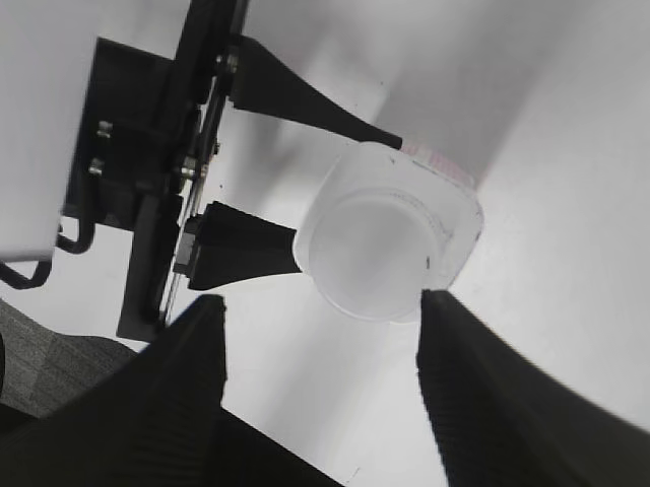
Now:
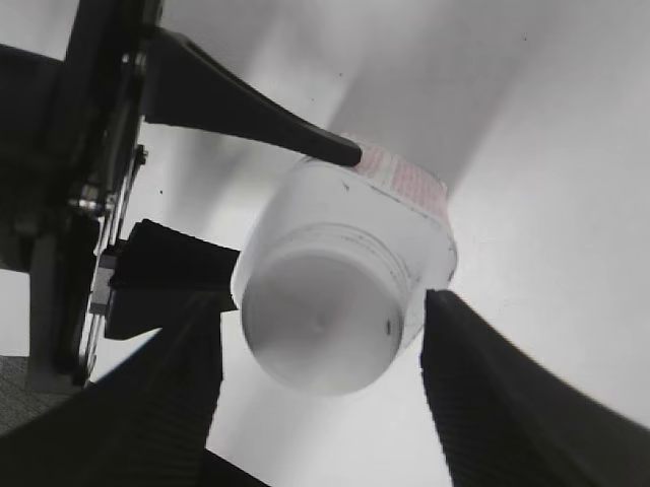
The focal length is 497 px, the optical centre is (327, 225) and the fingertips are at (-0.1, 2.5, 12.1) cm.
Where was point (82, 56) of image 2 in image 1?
[187, 56]
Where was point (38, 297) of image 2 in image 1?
[137, 252]
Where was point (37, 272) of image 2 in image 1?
[141, 228]
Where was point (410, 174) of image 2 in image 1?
[443, 160]
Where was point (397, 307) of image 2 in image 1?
[435, 251]
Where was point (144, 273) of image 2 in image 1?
[220, 238]
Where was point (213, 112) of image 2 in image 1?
[287, 100]
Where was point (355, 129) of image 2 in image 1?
[396, 128]
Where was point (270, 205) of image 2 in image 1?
[327, 181]
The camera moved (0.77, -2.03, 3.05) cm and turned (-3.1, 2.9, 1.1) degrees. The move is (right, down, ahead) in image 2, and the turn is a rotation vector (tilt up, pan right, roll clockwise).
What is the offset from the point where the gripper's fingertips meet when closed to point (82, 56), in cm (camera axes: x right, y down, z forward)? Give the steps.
Match in image 1: (187, 56)
Lens distortion: small
Corrected for the turn = (187, 56) rotated by (3.1, -2.9, -1.1) degrees = (153, 25)
Disparity in x = 153 - 82 = 71 px
Pixels from centre = 153 - 327 = -174 px
Depth = (focal length × move right - pixels from centre × move ahead) / disparity = (497 × 0.77 - (-174) × 3.05) / 71 = (382.69 - (-530.7)) / 71 = 913.39 / 71 = 12.9 cm
Right of the camera = (x - centre x) × depth / focal length = (82 - 327) × 12.9 / 497 = -6.4 cm
Down from the camera = (y - centre y) × depth / focal length = (56 - 225) × 12.9 / 497 = -4.4 cm
Offset = (right, down, depth) - fingertips = (-6.4, -4.4, 12.9) - (-0.1, 2.5, 12.1) = (-6.3, -6.9, 0.8) cm
Between the fingers? no
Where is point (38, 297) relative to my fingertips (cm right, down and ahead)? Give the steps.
Match in image 1: (137, 252)
Lens distortion: small
Corrected for the turn = (137, 252) rotated by (3.1, -2.9, -1.1) degrees = (108, 229)
Disparity in x = 108 - 38 = 70 px
Pixels from centre = 108 - 327 = -219 px
Depth = (focal length × move right - pixels from centre × move ahead) / disparity = (497 × 0.77 - (-219) × 3.05) / 70 = (382.69 - (-667.95)) / 70 = 1050.64 / 70 = 15.0 cm
Right of the camera = (x - centre x) × depth / focal length = (38 - 327) × 15.0 / 497 = -8.7 cm
Down from the camera = (y - centre y) × depth / focal length = (297 - 225) × 15.0 / 497 = 2.2 cm
Offset = (right, down, depth) - fingertips = (-8.7, 2.2, 15.0) - (-0.1, 2.5, 12.1) = (-8.6, -0.3, 2.9) cm
Between the fingers? no
